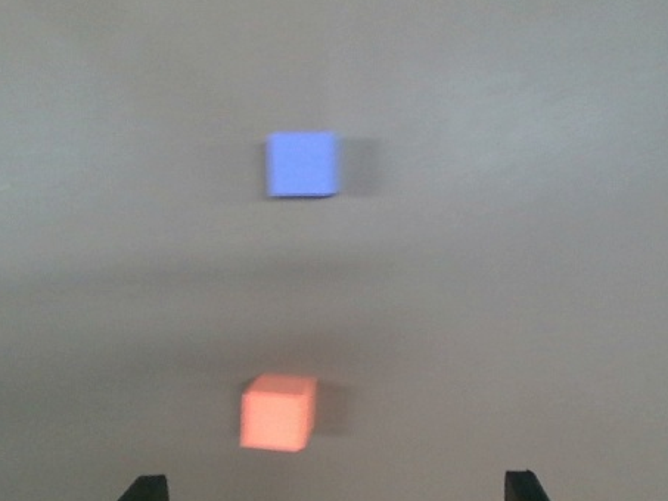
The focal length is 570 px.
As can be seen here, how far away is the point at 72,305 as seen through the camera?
64.5 centimetres

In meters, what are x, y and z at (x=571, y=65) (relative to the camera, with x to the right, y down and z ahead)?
(0.236, -0.183, 0.555)

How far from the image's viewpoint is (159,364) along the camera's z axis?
64.0 cm

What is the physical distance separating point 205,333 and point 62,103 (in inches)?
11.20

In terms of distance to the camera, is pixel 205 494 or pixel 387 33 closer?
pixel 387 33

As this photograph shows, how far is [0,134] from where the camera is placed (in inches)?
25.02

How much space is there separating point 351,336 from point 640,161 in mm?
348

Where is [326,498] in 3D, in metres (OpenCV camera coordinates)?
(-0.008, 0.282, 0.636)

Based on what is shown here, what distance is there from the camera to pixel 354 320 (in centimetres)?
61.0

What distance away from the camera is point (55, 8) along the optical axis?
618mm

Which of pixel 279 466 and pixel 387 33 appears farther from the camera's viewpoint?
pixel 279 466

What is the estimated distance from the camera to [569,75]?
0.557 meters

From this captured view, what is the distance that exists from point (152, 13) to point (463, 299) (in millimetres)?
435

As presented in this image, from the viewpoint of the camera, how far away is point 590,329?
1.913ft

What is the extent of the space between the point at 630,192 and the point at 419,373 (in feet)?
0.946

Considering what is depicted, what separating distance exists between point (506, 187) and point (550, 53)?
13.8 cm

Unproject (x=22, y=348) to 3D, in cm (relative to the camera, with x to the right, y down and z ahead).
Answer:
(-34.7, 11.1, 65.7)

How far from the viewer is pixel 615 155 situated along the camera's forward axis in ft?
1.836

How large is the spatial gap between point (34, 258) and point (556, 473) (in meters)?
0.620

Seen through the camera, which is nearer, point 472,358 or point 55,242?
point 472,358

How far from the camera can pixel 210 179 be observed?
611 mm
